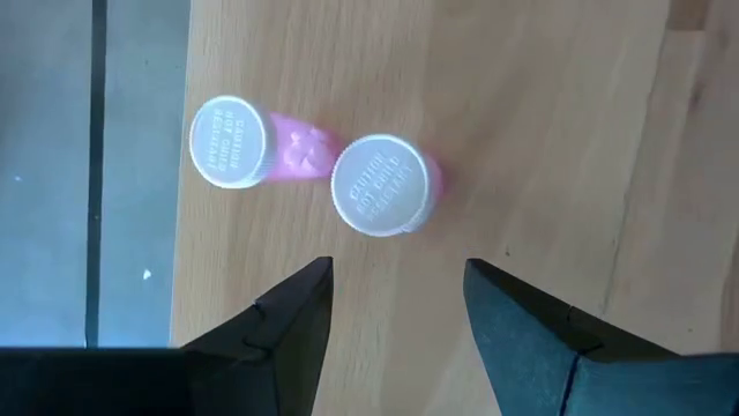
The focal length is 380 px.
If the gripper needs to reach the pink bottle at x=255, y=146, does it go right or left from the camera's viewpoint? left
To approach the white cap at x=232, y=131 from its side facing toward the gripper, should you come in from the right or left, in the camera's view? right
